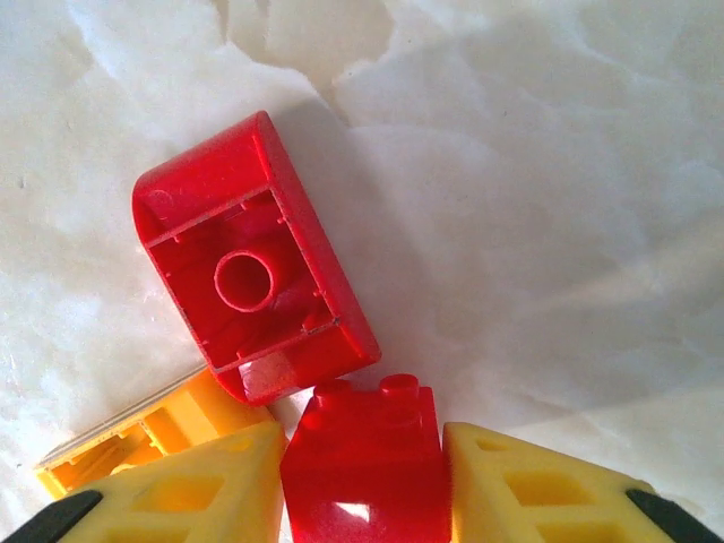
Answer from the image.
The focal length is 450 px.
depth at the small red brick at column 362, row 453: 8.7 cm
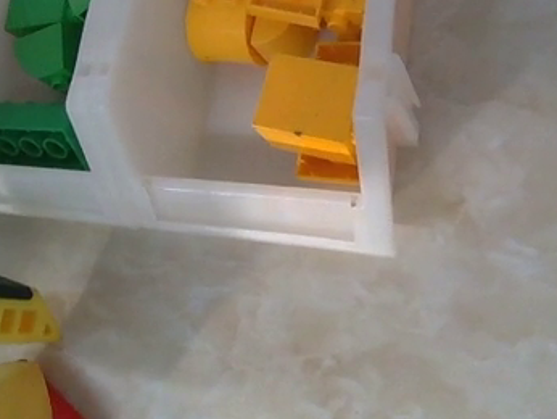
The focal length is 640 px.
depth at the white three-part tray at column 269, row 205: 25.6 cm
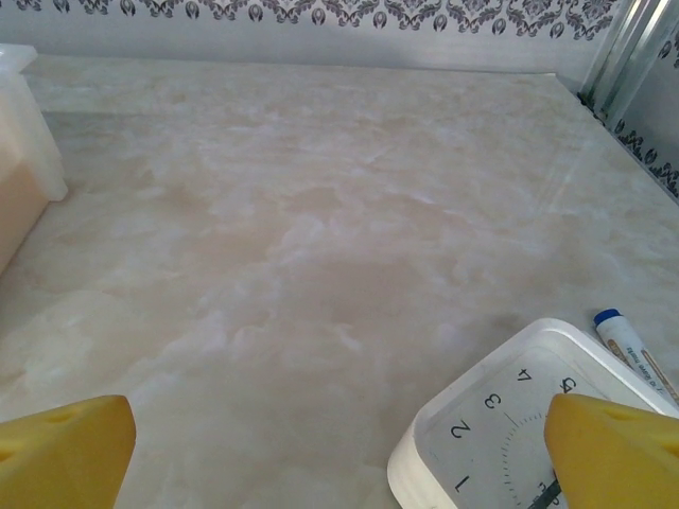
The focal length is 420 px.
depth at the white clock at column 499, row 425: 13.9 cm
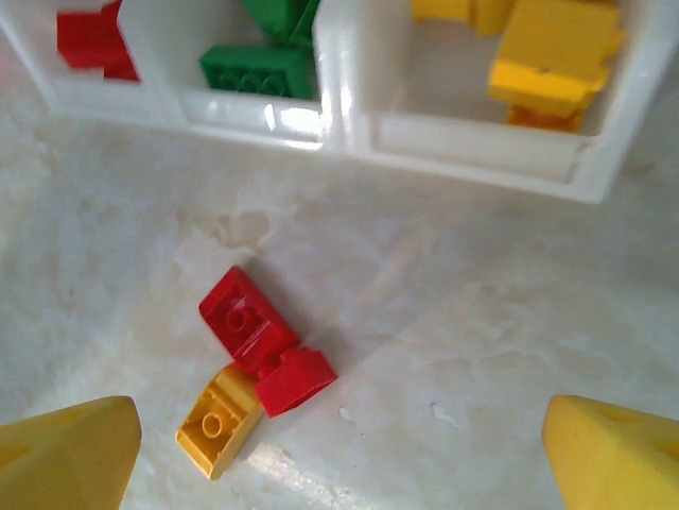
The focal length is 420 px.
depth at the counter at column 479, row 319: 21.4 cm
